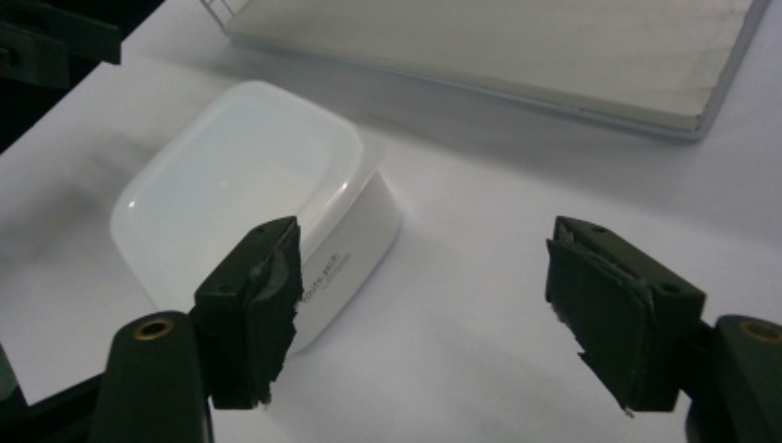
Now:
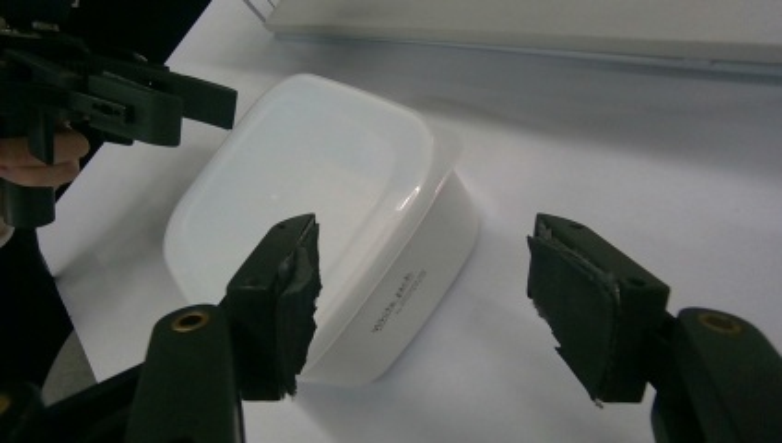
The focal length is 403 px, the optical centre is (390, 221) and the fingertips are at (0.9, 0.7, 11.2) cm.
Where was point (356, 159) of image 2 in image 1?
[297, 158]
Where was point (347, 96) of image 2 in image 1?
[294, 105]
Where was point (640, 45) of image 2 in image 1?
[533, 90]
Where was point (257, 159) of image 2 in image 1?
[208, 151]
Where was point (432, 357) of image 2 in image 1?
[356, 332]
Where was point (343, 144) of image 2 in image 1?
[287, 145]
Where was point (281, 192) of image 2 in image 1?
[230, 181]
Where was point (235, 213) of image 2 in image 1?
[184, 197]
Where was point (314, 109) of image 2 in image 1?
[264, 113]
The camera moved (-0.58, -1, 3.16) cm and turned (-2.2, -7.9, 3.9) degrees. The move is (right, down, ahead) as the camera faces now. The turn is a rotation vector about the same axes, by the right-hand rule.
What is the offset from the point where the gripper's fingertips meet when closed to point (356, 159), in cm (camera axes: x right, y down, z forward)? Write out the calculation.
Same point in image 1: (297, 158)
Lens distortion: small
Without the rotation = (297, 158) rotated by (2.2, 7.9, -3.9) degrees = (349, 148)
Disparity in y = 148 − 159 = -11 px
Pixels from centre = 148 − 221 = -73 px
Depth = (focal length × move down − pixels from centre × move ahead) ÷ disparity = (403 × (-1) − (-73) × 3.16) ÷ (-11) = (-403 − (-230.68)) ÷ (-11) = -172.32 ÷ (-11) = 15.7 cm
Right of the camera = (x − centre x) × depth ÷ focal length = (356 − 390) × 15.7 ÷ 403 = -1.3 cm
Down from the camera = (y − centre y) × depth ÷ focal length = (159 − 221) × 15.7 ÷ 403 = -2.4 cm
From the fingertips = (right, down, depth) − fingertips = (-1.3, -2.4, 15.7) − (0.9, 0.7, 11.2) = (-2.2, -3.1, 4.5) cm
Between the fingers? no
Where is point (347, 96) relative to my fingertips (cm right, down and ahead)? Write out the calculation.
Same point in image 1: (294, 105)
Lens distortion: small
Without the rotation = (294, 105) rotated by (2.2, 7.9, -3.9) degrees = (342, 96)
Disparity in x = 342 − 347 = -5 px, too small to triangulate
Depth ≈ 17.2 cm
Right of the camera = (x − centre x) × depth ÷ focal length = (347 − 390) × 17.2 ÷ 403 = -1.8 cm
Down from the camera = (y − centre y) × depth ÷ focal length = (96 − 221) × 17.2 ÷ 403 = -5.3 cm
From the fingertips = (right, down, depth) − fingertips = (-1.8, -5.3, 17.2) − (0.9, 0.7, 11.2) = (-2.7, -6.0, 6.0) cm
Between the fingers? no
